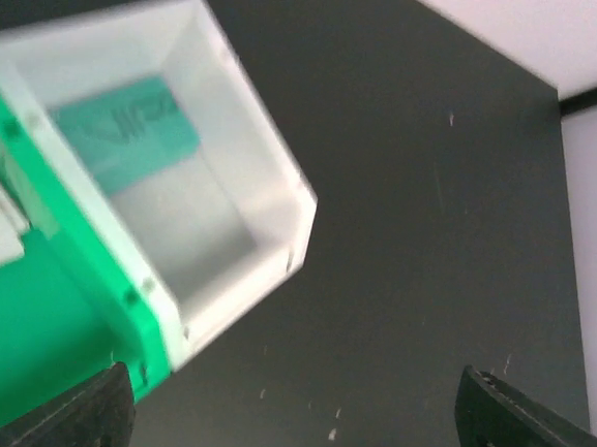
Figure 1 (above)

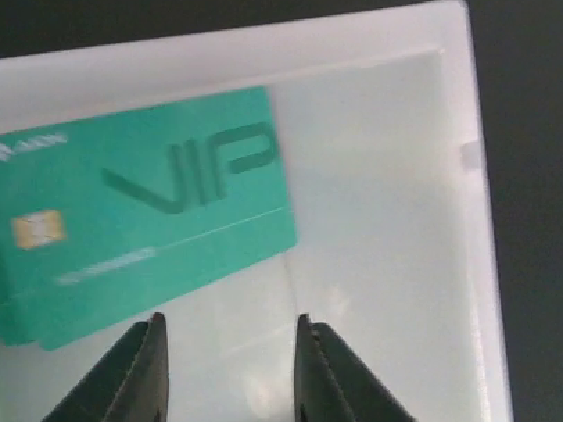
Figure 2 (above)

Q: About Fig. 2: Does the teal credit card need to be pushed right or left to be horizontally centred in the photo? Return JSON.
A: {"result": "right"}
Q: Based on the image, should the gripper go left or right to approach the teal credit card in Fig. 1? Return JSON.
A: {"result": "left"}
